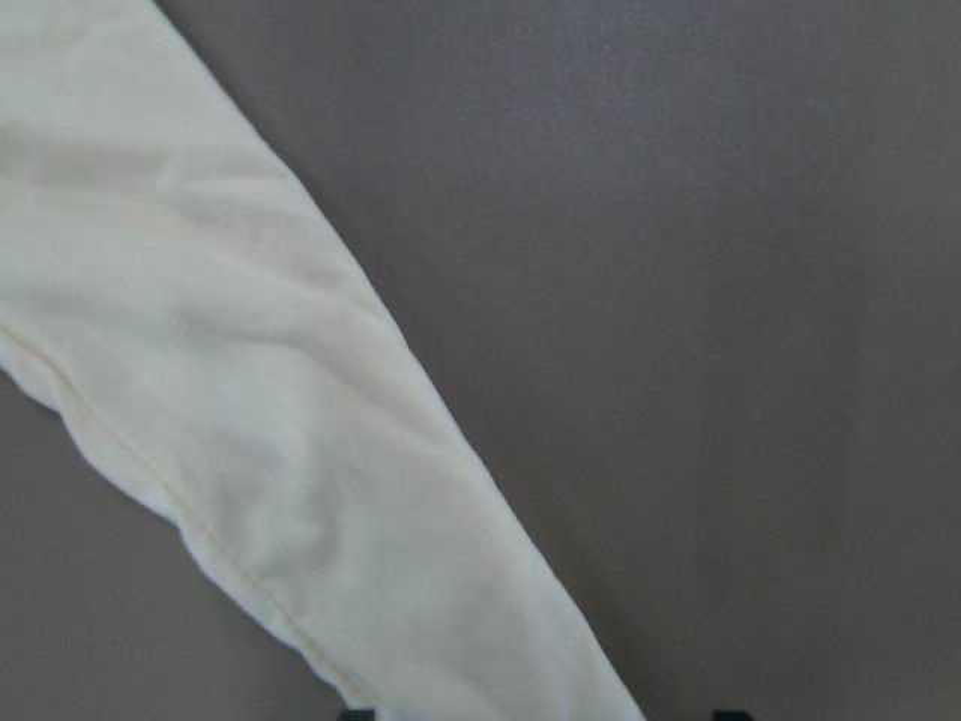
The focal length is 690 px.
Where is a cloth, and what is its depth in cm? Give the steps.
Location: (218, 356)
Opposite edges: (144, 504), (384, 308)
Apparent span = sqrt((384 - 144)**2 + (504 - 308)**2) = 310 px
Physical span ~ 7.3 cm
Depth = focal length * physical span / apparent span = 690 * 7.3 / 310 = 16.2 cm
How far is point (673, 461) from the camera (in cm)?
15.8
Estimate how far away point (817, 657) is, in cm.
15.9
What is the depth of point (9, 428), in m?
0.166
